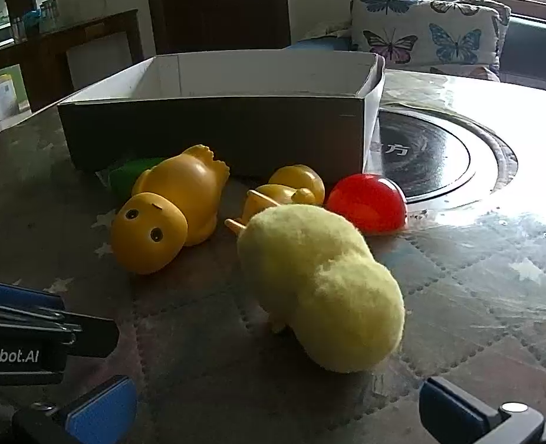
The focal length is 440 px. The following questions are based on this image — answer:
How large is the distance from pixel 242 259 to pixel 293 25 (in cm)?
221.2

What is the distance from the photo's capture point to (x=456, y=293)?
221 mm

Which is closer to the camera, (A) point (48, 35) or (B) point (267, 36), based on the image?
(A) point (48, 35)

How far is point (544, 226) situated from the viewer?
26.8cm

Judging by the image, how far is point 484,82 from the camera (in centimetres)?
61.2

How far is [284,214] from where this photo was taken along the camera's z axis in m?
0.187

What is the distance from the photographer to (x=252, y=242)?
0.183 m

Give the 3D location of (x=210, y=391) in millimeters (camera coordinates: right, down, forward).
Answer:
(-28, 76, 182)

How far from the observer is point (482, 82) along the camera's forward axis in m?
0.614

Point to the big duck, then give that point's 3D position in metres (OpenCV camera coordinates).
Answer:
[172, 211], at (-0.057, -0.007, 0.241)

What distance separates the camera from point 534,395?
0.158 meters

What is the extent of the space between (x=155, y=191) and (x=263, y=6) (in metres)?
2.394

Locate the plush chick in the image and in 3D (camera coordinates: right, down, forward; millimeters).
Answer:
[325, 290], at (20, 27, 165)

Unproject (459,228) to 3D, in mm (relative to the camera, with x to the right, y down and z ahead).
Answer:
(125, 2, 274)

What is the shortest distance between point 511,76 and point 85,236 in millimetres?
1918

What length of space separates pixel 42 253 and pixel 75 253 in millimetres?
32

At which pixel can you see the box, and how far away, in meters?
(218, 134), 0.339 meters

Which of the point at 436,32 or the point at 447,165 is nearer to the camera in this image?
the point at 447,165

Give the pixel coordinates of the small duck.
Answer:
(287, 193)

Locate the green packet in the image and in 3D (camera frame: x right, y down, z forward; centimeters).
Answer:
(124, 173), at (-11.5, -4.0, 32.4)

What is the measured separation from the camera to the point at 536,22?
1.542 meters

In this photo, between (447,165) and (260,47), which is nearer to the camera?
(447,165)
